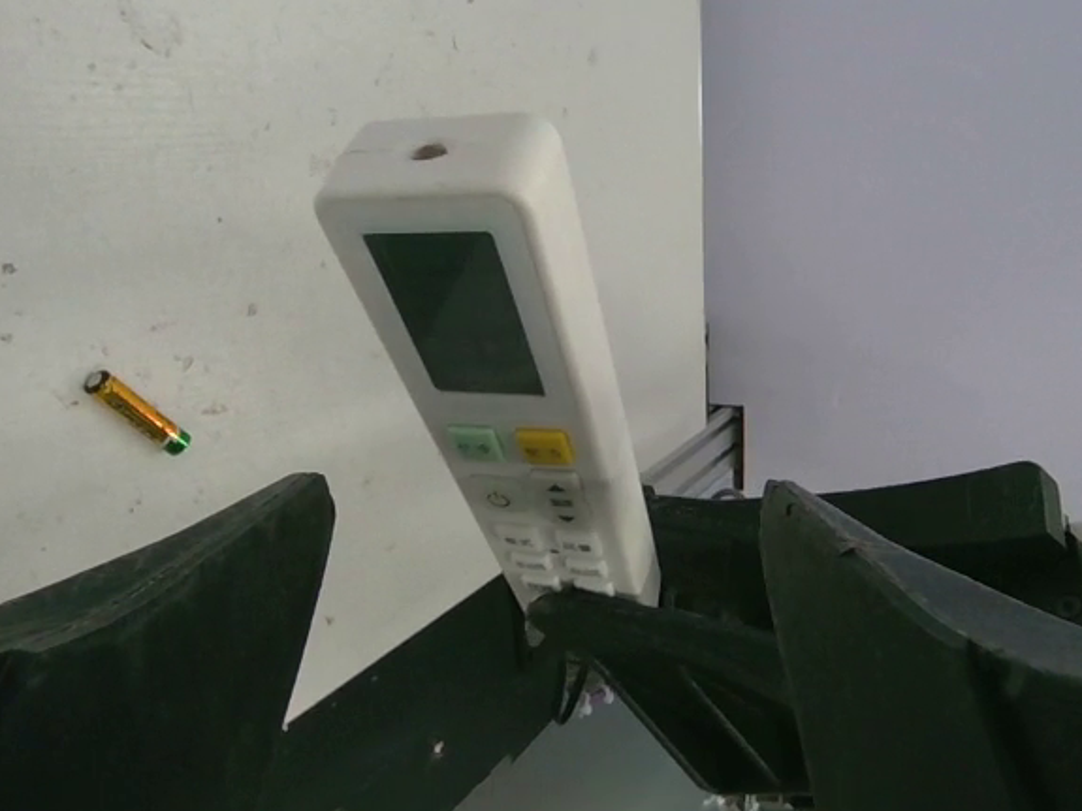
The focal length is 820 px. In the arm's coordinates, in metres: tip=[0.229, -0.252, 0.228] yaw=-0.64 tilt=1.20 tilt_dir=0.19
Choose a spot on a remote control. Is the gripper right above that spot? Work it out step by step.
Remote control: at (484, 369)
Spot straight below the gripper: (435, 474)
Offset right in the picture ≈ -0.010 m (as if seen from straight overhead; perspective puts the point's pixel right of the landing spot)
Offset up in the picture ≈ 0.023 m
Picture right, in the arm's axes = (cos(yaw), sin(yaw)) = (cos(-0.64), sin(-0.64)) = (0.802, -0.597)
Picture up, in the arm's axes = (-sin(yaw), cos(yaw)) = (0.597, 0.802)
Move = offset right × picture right + offset up × picture up = -0.010 × (0.802, -0.597) + 0.023 × (0.597, 0.802) = (0.006, 0.024) m
Goal = tip + move = (0.229, -0.252) + (0.006, 0.024) = (0.235, -0.228) m
Distance to move = √(0.006² + 0.024²) = 0.025 m
Lined up (within 0.02 m)? 0.025 ≥ 0.02, so no
